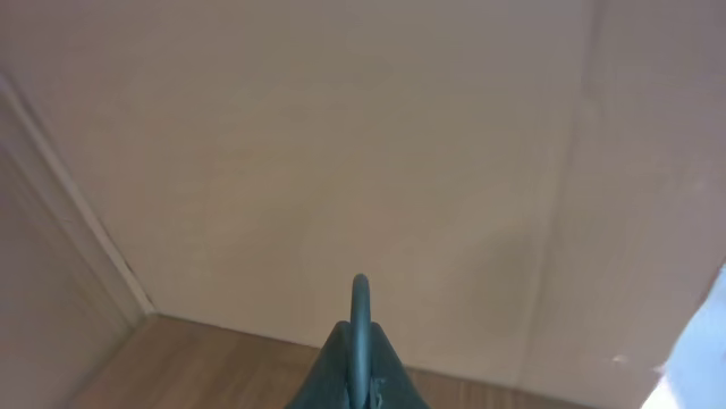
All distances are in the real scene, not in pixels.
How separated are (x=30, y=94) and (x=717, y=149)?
707mm

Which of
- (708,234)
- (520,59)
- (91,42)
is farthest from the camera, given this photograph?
(91,42)

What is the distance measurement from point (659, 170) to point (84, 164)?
0.656m

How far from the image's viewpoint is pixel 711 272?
32.7 cm

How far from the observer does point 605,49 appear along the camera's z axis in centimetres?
25.7

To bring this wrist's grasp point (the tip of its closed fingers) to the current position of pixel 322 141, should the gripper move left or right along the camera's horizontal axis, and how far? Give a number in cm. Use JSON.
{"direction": "left", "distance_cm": 3.6}

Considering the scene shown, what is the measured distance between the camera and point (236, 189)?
44.6 cm

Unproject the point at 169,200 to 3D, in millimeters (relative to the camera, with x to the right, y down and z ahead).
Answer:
(-257, -4, 496)

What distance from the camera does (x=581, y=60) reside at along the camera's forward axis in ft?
0.870

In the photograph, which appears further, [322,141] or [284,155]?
[284,155]

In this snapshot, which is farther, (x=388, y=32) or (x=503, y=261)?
(x=503, y=261)

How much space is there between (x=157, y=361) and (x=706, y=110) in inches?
29.96

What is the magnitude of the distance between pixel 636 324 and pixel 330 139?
1.227 ft

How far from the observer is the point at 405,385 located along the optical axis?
0.203ft

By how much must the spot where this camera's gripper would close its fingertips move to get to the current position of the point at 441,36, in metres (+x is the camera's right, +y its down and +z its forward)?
(0.064, -0.164, 0.189)

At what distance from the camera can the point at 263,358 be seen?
0.598 meters

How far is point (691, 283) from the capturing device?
1.113 ft

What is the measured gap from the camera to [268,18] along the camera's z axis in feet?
1.032

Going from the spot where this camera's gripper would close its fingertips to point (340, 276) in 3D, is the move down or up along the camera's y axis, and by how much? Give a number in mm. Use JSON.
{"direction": "down", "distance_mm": 60}

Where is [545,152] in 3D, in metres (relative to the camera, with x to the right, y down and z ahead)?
(0.158, -0.043, 0.312)

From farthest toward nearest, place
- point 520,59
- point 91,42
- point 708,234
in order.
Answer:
point 91,42, point 708,234, point 520,59

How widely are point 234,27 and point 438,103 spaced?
195mm

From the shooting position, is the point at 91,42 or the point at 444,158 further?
the point at 91,42

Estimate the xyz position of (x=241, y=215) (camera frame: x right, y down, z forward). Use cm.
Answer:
(-15.1, 1.5, 47.1)

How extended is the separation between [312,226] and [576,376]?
1.239ft

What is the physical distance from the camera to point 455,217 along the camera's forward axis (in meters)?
0.376

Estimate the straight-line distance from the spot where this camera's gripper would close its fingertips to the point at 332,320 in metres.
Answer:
0.470
